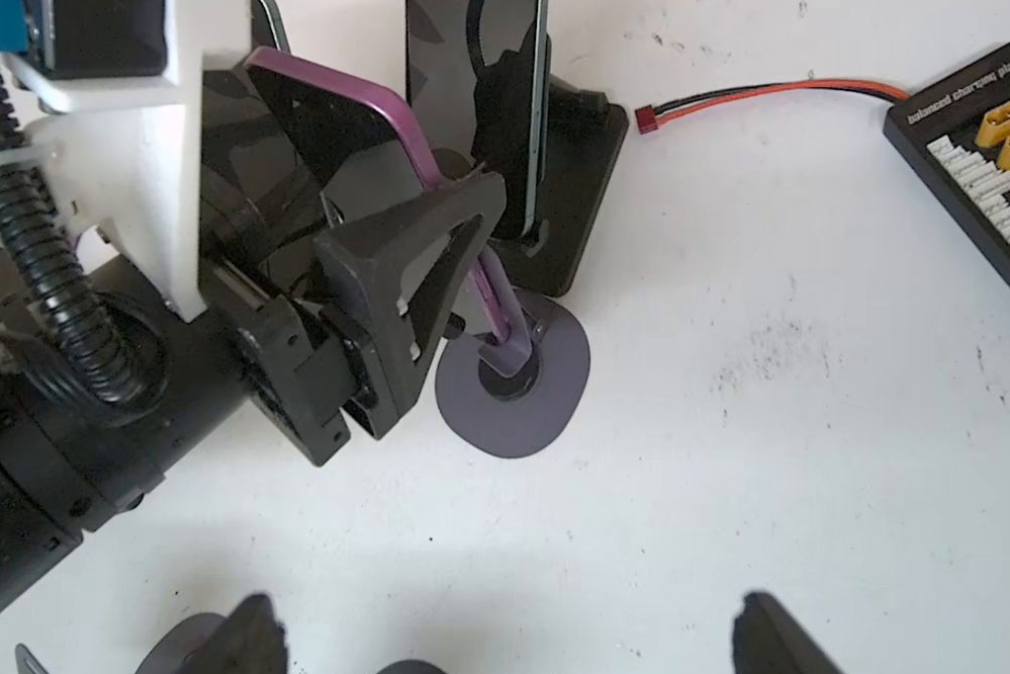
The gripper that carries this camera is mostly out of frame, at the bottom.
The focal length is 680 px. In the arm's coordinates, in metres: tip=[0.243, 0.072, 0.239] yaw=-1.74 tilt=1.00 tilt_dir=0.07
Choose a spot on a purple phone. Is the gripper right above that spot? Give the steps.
Purple phone: pixel (346, 122)
Where the gripper would land: (688, 640)
Offset right in the picture ≈ -0.067 m
Offset up in the picture ≈ 0.130 m
Picture right, in the arm's axes = (cos(yaw), sin(yaw)) = (cos(-1.74), sin(-1.74)) = (-0.168, -0.986)
Picture up, in the arm's axes = (-sin(yaw), cos(yaw)) = (0.986, -0.168)
Move = offset right × picture right + offset up × picture up = -0.067 × (-0.168, -0.986) + 0.130 × (0.986, -0.168) = (0.139, 0.044) m
New position = tip + move = (0.243, 0.072) + (0.139, 0.044) = (0.382, 0.116) m
Distance to move = √(0.139² + 0.044²) = 0.146 m
Lined up (within 0.02 m)? 0.146 ≥ 0.02, so no
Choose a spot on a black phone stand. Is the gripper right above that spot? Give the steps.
Black phone stand: pixel (581, 118)
Where the gripper would land: (688, 640)
Offset right in the picture ≈ -0.029 m
Offset up in the picture ≈ 0.250 m
Picture right, in the arm's axes = (cos(yaw), sin(yaw)) = (cos(-1.74), sin(-1.74)) = (-0.168, -0.986)
Picture up, in the arm's axes = (-sin(yaw), cos(yaw)) = (0.986, -0.168)
Move = offset right × picture right + offset up × picture up = -0.029 × (-0.168, -0.986) + 0.250 × (0.986, -0.168) = (0.251, -0.013) m
New position = tip + move = (0.243, 0.072) + (0.251, -0.013) = (0.494, 0.059) m
Distance to move = √(0.251² + (-0.013)²) = 0.251 m
Lined up (within 0.02 m)? 0.251 ≥ 0.02, so no
